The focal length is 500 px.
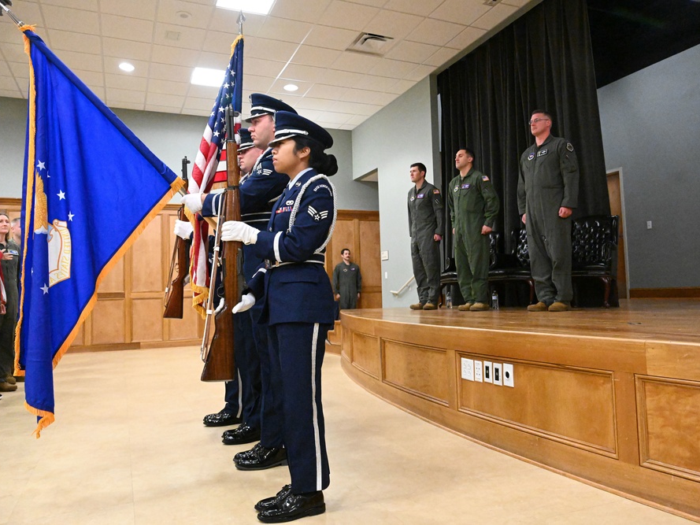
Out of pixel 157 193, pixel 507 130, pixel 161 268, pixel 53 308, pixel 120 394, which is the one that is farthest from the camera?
pixel 161 268

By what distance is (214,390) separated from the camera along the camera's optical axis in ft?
12.5

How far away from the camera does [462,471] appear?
196 cm

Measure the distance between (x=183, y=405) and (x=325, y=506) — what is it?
1949 mm

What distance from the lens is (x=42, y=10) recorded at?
4.90m

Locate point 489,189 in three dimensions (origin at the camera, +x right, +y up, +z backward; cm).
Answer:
(122, 64, -439)

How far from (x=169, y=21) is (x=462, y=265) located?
3.89 metres

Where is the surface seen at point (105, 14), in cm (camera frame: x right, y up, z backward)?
(-246, 249, -497)

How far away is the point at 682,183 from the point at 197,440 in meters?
7.18

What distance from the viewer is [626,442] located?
1.68 meters

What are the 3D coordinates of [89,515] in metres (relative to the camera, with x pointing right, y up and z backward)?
(-0.86, -0.83, -1.63)

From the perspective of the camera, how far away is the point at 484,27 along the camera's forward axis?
5589mm

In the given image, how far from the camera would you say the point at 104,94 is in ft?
22.5

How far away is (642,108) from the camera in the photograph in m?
7.35

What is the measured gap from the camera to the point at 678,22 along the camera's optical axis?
19.6ft

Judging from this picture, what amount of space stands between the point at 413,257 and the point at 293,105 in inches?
140

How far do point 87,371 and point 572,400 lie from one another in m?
4.91

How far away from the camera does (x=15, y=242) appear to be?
15.0ft

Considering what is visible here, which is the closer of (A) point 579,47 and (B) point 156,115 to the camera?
(A) point 579,47

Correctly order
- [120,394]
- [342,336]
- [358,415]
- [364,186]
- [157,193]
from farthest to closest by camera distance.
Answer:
[364,186] → [342,336] → [120,394] → [358,415] → [157,193]

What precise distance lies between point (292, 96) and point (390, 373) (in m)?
5.24

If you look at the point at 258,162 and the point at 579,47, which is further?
the point at 579,47
